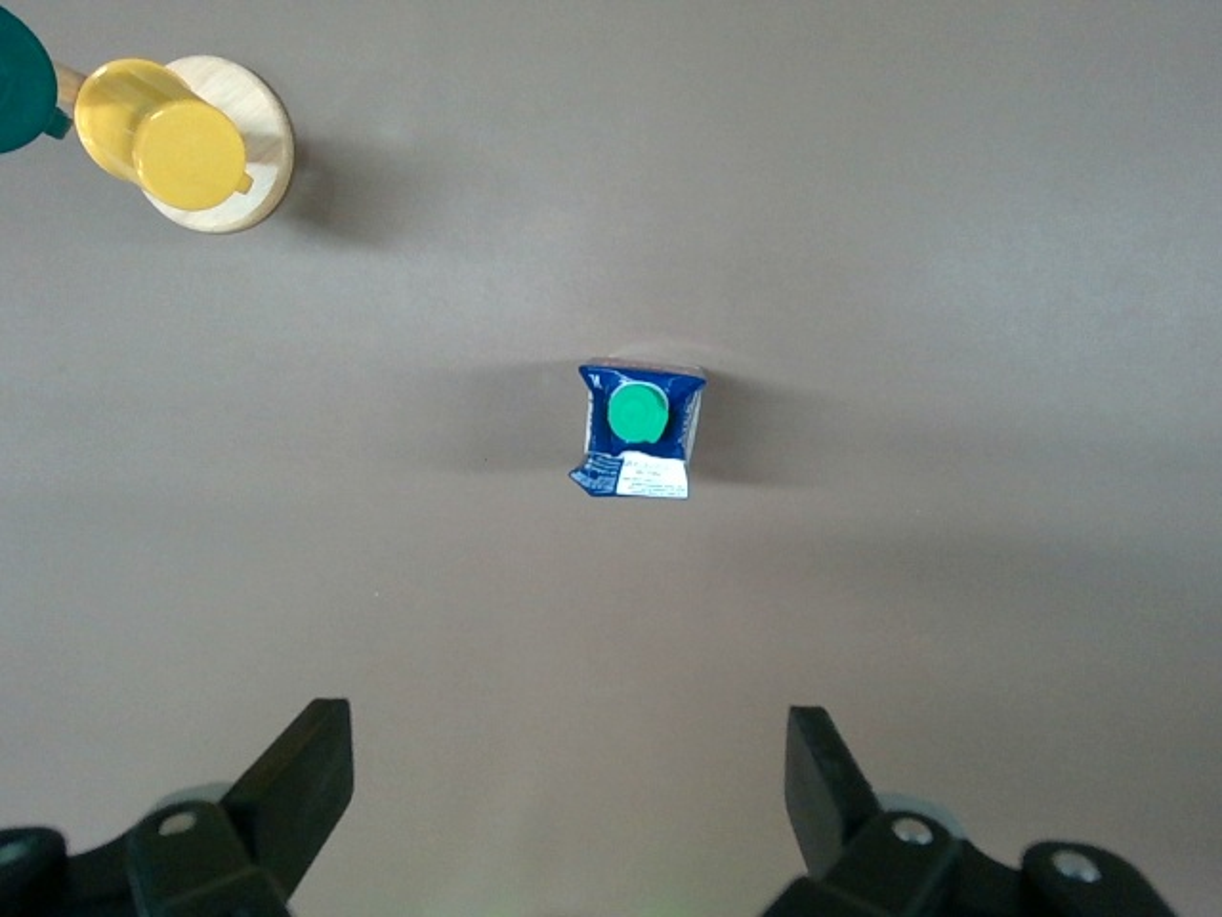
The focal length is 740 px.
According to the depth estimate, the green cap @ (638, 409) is fifteen inches from the camera.
